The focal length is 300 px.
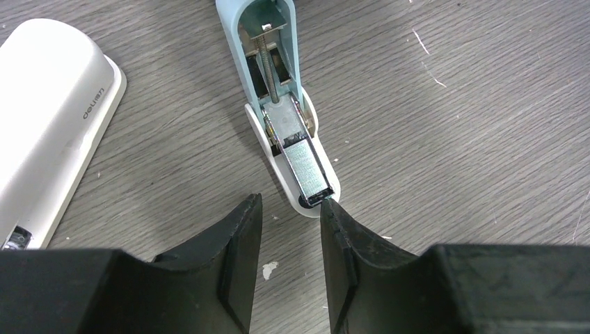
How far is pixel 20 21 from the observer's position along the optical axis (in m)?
0.14

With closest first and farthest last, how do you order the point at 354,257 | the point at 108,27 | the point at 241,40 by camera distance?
the point at 354,257, the point at 241,40, the point at 108,27

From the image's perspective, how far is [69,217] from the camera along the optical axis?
0.460 feet

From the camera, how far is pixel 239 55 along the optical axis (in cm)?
9.8

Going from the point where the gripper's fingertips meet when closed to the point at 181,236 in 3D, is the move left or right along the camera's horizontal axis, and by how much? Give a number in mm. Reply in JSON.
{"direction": "left", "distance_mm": 53}

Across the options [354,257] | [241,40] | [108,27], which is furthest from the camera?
[108,27]

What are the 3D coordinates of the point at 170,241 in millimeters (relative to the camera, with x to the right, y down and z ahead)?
(-61, 35, 147)

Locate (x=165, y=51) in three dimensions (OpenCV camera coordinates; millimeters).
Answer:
(-64, -59, 149)

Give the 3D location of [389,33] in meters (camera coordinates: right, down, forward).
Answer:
(0.054, -0.077, 0.169)

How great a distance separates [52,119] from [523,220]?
0.24 meters

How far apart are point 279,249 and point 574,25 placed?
0.23 metres

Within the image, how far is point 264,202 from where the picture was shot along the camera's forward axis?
155mm

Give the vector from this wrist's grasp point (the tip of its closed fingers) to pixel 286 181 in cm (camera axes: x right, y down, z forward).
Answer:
(-0.1, -1.2, 0.0)

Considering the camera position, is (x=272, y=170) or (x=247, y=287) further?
(x=272, y=170)

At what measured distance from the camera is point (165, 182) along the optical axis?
0.15 metres

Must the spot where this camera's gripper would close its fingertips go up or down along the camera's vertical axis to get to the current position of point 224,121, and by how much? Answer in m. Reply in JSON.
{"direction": "up", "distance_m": 0.042}

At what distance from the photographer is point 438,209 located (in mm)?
172

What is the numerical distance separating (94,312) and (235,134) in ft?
0.42

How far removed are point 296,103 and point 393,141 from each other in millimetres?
63

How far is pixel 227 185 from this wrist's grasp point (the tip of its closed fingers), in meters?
0.03

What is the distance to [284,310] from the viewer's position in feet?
0.51

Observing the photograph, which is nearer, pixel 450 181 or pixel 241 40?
pixel 241 40

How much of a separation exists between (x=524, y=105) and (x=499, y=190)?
5.5cm

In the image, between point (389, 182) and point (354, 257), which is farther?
point (389, 182)

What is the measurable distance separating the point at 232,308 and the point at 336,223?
4.4cm

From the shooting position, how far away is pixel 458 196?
0.17 m

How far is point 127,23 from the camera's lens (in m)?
0.15
